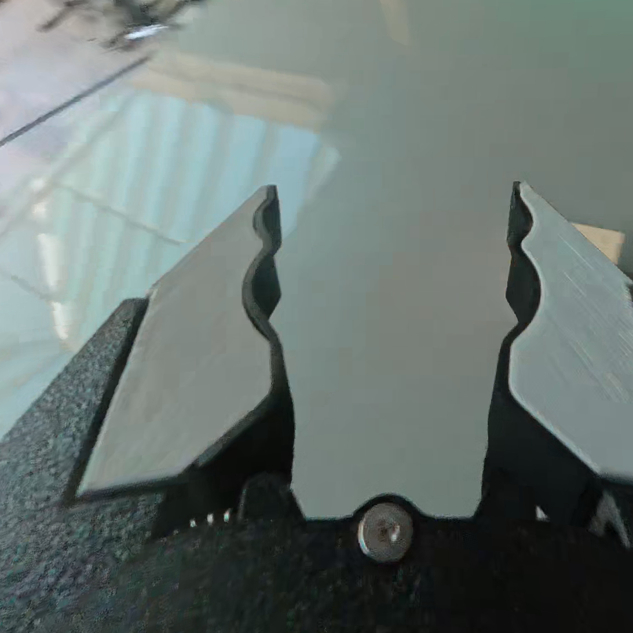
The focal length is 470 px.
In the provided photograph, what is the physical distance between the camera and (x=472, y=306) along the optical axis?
1.161 feet

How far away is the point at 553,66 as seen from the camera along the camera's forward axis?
39.6 centimetres

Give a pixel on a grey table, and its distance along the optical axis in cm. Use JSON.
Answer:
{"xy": [505, 102], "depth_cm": 40.6}

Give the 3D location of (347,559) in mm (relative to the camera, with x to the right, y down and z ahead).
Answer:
(4, 25, 55)

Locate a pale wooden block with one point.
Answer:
(603,240)

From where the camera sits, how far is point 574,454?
0.063 m

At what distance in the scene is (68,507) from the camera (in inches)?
2.73

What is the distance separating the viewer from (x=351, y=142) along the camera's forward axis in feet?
1.563

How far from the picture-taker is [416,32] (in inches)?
19.62

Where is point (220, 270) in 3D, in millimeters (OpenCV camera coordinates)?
(-19, -11, 102)

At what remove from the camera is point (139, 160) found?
2.045 feet

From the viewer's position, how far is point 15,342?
57.2cm
